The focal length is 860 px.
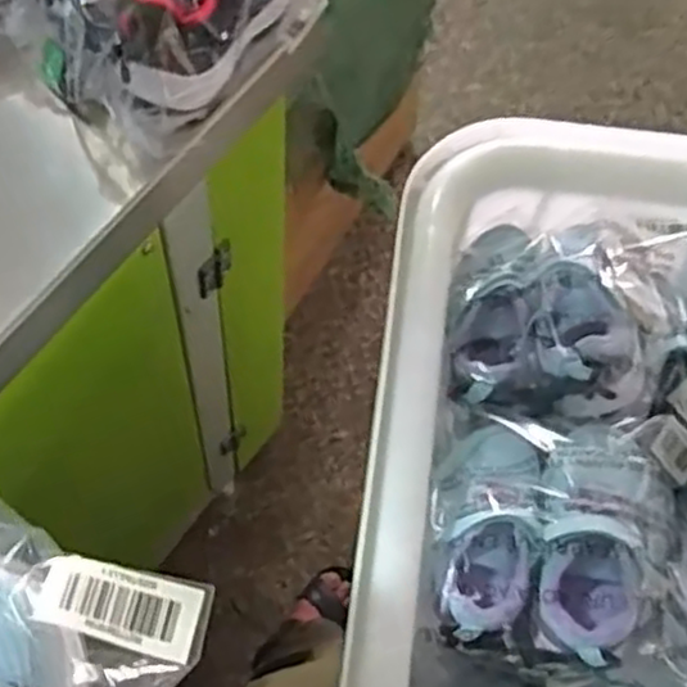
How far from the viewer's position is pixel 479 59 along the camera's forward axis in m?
1.609

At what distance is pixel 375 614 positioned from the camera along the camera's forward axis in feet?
1.597

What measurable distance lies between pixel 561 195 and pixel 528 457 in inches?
8.37

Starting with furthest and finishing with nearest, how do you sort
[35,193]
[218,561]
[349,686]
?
1. [218,561]
2. [35,193]
3. [349,686]

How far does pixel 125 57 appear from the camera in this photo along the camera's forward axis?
0.527 metres

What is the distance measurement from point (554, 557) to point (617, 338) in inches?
5.82

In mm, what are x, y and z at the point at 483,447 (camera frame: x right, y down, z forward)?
(92, 73, 582)

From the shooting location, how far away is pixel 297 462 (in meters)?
1.231

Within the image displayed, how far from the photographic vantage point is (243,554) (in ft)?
3.698

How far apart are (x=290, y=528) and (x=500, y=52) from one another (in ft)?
2.996

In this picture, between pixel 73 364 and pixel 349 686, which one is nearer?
pixel 349 686

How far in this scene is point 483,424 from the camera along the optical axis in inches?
23.83

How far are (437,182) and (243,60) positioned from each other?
15.8 cm

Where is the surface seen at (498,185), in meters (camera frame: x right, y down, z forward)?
(0.109, -0.106, 0.663)

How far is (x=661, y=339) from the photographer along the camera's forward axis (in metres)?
0.594

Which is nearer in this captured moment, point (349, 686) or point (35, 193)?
point (349, 686)

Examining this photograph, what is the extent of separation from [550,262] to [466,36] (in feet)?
3.702

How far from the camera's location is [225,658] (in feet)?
3.490

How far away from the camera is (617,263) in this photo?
1.998 feet

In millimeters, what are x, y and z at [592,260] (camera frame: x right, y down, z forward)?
(162, -49, 603)

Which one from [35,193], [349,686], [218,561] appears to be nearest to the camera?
[349,686]

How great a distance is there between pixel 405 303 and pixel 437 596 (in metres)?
0.203

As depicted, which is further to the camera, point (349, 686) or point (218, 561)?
point (218, 561)
